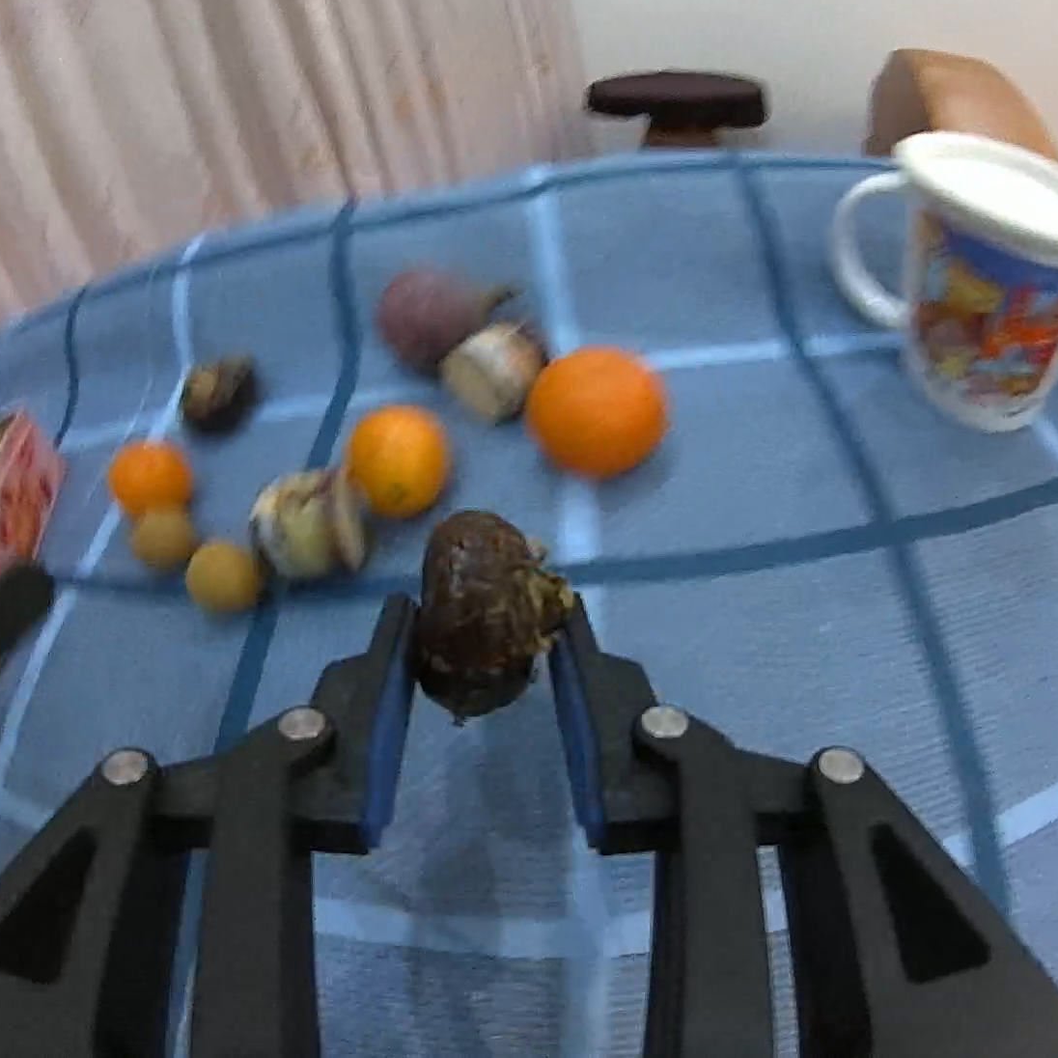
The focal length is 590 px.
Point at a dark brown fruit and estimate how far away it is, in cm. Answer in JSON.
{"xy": [480, 610], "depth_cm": 10.0}
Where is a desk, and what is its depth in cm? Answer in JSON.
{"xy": [881, 625], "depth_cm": 13.6}
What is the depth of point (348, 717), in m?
0.080
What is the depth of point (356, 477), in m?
0.193
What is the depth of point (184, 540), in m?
0.206
